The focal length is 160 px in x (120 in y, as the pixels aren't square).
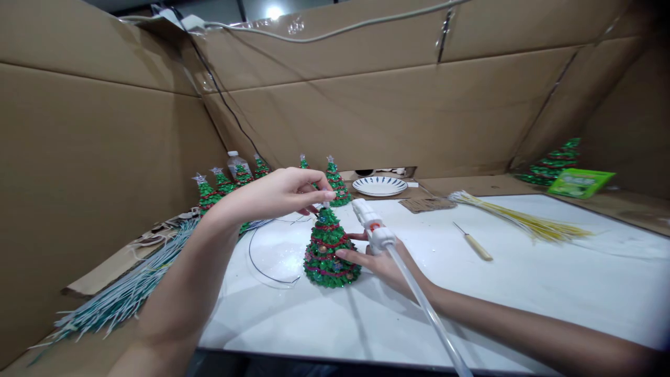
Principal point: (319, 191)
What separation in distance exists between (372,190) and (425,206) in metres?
0.17

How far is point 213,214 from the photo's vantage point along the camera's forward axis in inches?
5.50

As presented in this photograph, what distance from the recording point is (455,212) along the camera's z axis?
16.23 inches

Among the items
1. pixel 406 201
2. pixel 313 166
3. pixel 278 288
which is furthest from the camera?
pixel 313 166

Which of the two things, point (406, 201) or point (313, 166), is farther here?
point (313, 166)

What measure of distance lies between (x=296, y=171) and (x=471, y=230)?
40.8 centimetres

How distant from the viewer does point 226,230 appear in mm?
145

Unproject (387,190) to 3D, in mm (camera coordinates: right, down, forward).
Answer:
(230, -4, 562)

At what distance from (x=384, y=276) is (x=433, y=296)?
5.3 centimetres

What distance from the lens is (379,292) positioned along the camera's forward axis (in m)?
0.24

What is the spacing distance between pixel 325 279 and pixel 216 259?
0.555 ft

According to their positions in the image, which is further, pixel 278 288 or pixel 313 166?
pixel 313 166

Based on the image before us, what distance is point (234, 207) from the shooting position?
0.452 ft

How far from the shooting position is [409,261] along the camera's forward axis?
210 mm

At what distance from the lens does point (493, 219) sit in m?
0.37

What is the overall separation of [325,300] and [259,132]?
0.66m

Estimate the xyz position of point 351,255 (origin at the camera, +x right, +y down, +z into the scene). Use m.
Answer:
(0.043, 0.115, 0.223)

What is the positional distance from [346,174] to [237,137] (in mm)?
488

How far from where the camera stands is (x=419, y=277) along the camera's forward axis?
201mm

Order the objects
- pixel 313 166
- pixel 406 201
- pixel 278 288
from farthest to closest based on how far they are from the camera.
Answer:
pixel 313 166
pixel 406 201
pixel 278 288

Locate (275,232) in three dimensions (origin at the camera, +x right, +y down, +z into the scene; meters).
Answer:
(-0.113, 0.135, 0.414)

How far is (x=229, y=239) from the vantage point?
162mm
